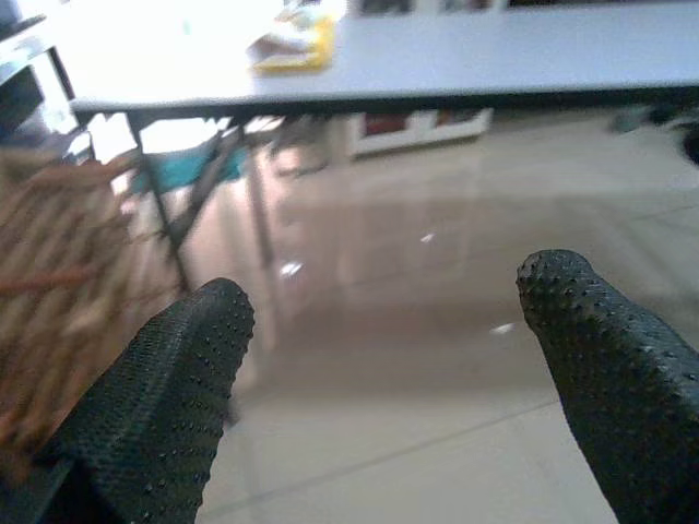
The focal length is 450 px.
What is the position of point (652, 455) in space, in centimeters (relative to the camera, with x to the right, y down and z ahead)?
(4.2, 2.7, 6.2)

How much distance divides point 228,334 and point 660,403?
75 mm

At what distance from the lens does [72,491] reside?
70 mm

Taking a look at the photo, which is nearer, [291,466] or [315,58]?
[315,58]

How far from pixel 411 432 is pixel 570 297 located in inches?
35.89

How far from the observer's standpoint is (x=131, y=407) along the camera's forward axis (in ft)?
0.206

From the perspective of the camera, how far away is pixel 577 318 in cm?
8.3

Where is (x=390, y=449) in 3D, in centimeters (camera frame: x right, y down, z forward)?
(7.5, 38.0, 89.7)

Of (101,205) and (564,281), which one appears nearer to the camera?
(564,281)

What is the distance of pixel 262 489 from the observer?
33.50 inches

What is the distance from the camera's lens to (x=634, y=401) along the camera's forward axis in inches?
2.60

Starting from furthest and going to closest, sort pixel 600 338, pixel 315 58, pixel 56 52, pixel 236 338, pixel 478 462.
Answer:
1. pixel 56 52
2. pixel 478 462
3. pixel 315 58
4. pixel 236 338
5. pixel 600 338

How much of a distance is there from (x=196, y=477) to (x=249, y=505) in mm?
887

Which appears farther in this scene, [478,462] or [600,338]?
[478,462]

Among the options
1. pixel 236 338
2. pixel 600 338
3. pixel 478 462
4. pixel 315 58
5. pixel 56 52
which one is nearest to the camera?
pixel 600 338

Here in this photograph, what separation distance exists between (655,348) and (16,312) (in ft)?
2.587

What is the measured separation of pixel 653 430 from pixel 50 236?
96.5 centimetres

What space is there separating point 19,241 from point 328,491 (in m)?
0.732

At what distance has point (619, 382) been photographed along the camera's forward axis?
70 millimetres

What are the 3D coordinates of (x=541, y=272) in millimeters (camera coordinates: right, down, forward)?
(42, 3, 100)

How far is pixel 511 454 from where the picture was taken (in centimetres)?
87.5

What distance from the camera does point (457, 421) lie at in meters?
0.941

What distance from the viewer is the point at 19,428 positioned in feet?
2.209
